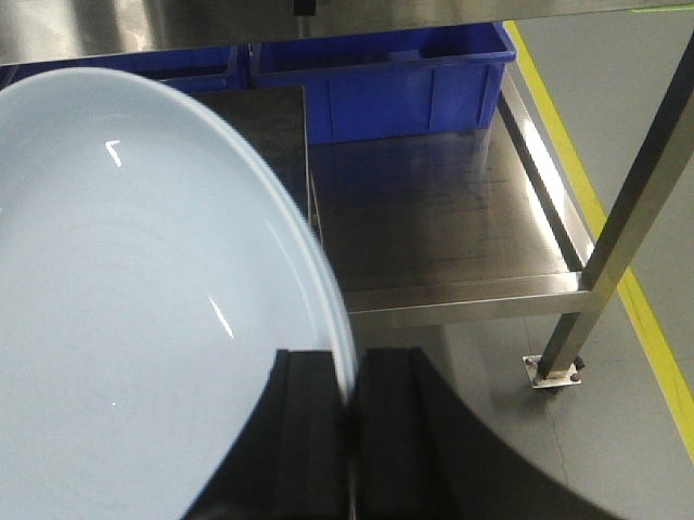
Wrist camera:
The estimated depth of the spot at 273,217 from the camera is 14.2 centimetres.
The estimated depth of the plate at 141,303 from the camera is 16.3 centimetres.
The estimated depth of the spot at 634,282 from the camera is 135.2 centimetres.
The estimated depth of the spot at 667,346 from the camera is 122.5 centimetres.
